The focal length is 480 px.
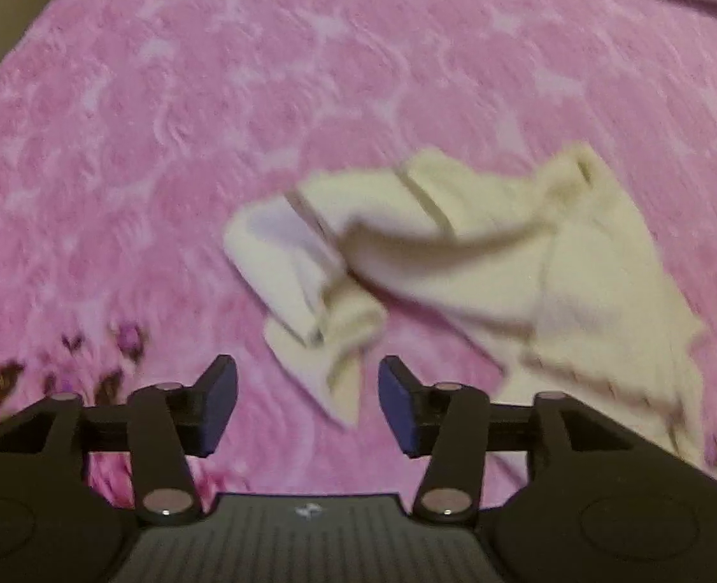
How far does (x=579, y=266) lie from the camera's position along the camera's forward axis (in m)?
0.381

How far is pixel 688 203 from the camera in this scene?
48.1 centimetres

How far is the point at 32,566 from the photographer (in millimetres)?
41

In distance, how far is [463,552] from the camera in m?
0.054

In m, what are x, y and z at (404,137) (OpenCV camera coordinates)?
(0.056, -0.178, 0.536)

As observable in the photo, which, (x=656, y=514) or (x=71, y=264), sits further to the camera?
(x=71, y=264)

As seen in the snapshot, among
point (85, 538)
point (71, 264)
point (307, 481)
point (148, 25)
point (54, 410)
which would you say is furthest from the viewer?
point (148, 25)

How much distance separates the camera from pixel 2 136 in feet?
1.897

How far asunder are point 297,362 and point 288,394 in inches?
1.32

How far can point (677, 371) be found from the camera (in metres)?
0.326

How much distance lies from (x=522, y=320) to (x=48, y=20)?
3.272ft

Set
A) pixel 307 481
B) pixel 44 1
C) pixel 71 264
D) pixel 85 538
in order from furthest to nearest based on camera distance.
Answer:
pixel 44 1 → pixel 71 264 → pixel 307 481 → pixel 85 538

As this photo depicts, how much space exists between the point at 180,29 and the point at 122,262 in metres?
0.427

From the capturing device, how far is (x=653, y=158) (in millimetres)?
508

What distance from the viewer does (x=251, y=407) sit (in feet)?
1.379

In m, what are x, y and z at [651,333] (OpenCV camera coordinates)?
(0.248, 0.040, 0.345)

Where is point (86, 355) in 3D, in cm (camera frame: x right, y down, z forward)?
(-28.3, 7.3, 44.1)

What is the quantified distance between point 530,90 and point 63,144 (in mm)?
659

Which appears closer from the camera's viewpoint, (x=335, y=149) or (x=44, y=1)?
(x=335, y=149)

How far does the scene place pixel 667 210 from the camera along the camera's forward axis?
48.1 cm

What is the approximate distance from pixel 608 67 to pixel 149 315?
686mm

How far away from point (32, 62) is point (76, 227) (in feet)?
1.445

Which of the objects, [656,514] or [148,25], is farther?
[148,25]
